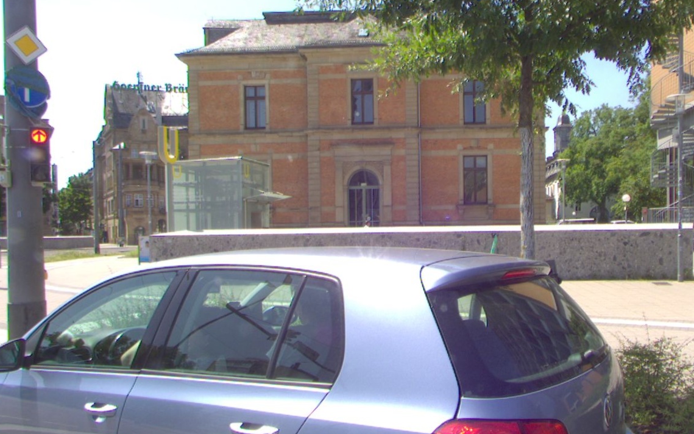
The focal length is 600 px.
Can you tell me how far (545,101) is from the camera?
521cm

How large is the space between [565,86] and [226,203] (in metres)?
21.7

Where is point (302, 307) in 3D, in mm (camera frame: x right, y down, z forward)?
(-238, 477, 3299)

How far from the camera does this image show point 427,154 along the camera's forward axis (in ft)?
109

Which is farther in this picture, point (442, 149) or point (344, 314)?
point (442, 149)

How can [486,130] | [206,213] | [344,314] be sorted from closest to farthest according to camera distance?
[344,314], [206,213], [486,130]

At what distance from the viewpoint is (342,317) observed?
3.20m

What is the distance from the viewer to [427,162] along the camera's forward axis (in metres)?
33.1

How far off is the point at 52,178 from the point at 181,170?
16.4m

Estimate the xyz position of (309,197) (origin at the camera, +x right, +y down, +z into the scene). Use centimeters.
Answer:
(-204, -100, 3383)

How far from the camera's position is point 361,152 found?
32788mm

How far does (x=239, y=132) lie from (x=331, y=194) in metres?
6.37

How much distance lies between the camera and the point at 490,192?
32.6 m

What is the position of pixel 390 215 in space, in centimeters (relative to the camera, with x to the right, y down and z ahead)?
(241, -7, 3249)

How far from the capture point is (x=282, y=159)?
34.3 metres

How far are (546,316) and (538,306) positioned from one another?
0.06 m

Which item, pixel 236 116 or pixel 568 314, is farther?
pixel 236 116

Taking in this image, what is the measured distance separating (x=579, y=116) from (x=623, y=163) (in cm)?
6460

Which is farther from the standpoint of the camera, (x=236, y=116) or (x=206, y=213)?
(x=236, y=116)

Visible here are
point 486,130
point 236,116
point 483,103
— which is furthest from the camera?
point 236,116

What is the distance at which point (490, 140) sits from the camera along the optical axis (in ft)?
107

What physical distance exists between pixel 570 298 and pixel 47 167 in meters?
8.99

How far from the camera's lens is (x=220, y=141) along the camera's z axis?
1370 inches
